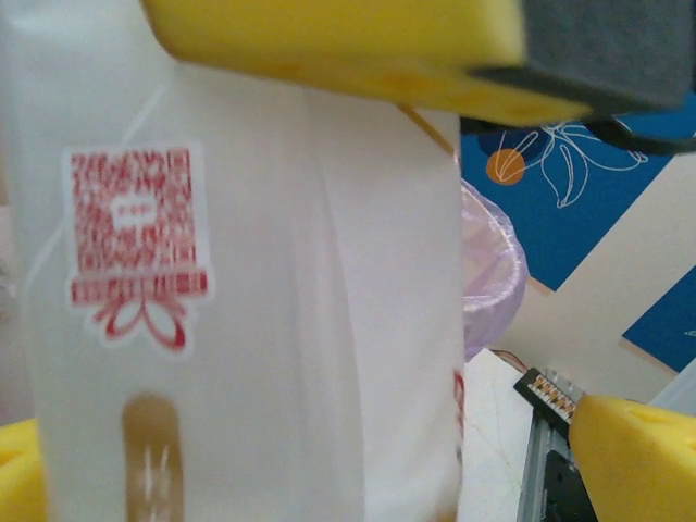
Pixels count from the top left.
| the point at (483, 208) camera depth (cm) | 30.5 |
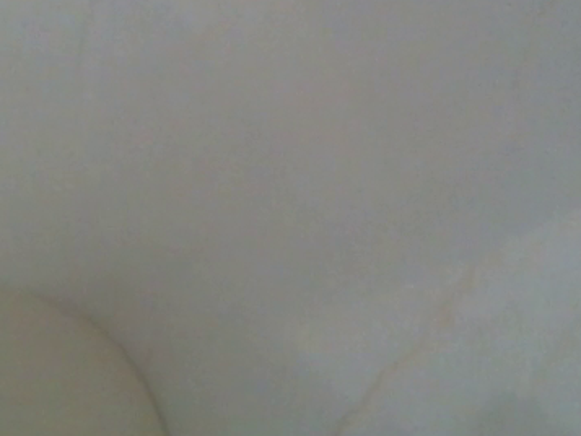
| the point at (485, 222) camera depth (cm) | 26.8 |
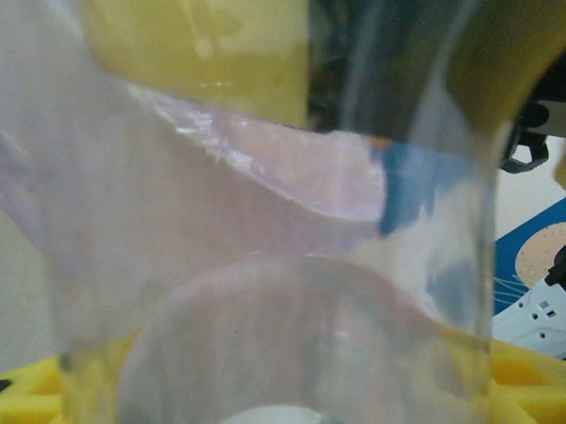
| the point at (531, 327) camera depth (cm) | 36.2 |
